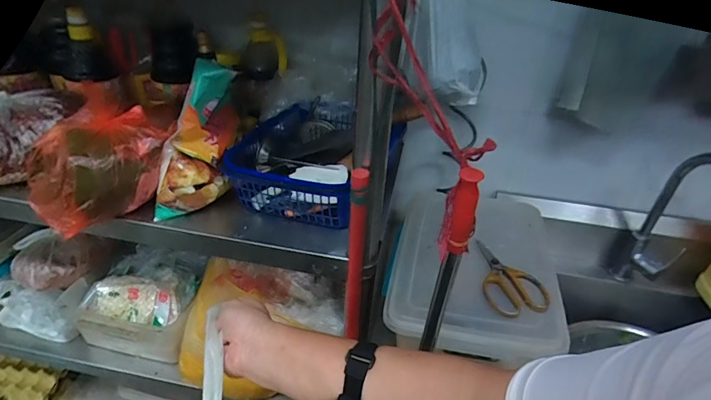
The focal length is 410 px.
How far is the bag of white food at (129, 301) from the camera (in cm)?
97.0
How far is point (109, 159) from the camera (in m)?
0.620
